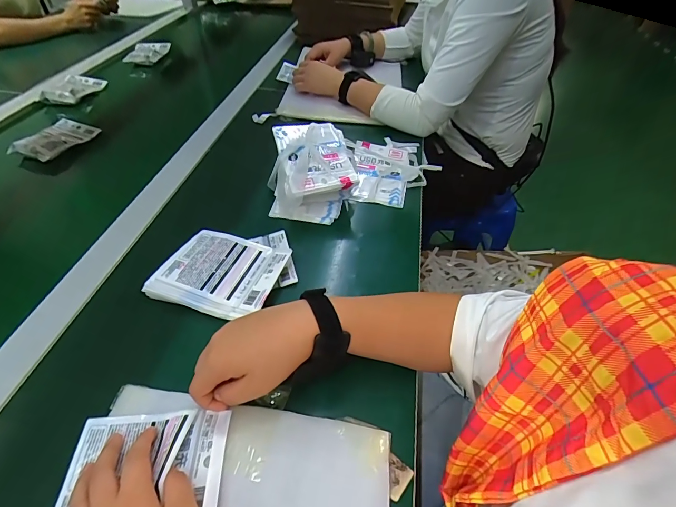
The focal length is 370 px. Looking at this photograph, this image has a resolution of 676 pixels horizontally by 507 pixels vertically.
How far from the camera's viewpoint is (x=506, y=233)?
1.131 metres

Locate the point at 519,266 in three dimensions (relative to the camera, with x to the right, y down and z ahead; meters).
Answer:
(0.490, 0.035, 0.991)

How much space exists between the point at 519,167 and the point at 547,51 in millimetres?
270

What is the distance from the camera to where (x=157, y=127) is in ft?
3.660

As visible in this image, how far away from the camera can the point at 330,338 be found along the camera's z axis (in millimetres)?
333

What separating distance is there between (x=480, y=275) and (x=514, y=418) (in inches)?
30.77

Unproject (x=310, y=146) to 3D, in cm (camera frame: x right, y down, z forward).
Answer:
(-4.2, -16.3, 55.5)

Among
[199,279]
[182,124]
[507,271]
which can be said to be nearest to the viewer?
[199,279]

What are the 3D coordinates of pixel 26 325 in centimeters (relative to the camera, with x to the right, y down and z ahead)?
(-113.2, 26.0, 131.7)

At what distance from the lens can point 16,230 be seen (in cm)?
163.8

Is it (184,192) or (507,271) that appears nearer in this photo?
(184,192)

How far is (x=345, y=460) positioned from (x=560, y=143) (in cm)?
136.7

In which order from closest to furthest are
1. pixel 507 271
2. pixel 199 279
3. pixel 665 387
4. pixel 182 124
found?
pixel 665 387 < pixel 199 279 < pixel 507 271 < pixel 182 124

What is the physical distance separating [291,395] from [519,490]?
212 mm

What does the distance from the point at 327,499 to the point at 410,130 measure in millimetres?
685

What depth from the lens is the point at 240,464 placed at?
0.313 meters

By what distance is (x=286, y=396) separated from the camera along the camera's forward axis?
0.373 meters

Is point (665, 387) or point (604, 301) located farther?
point (604, 301)

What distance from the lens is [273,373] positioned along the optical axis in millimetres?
326

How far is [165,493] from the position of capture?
0.276 meters

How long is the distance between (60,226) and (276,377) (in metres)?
1.917

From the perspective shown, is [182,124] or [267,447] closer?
[267,447]

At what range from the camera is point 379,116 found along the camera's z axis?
755 millimetres
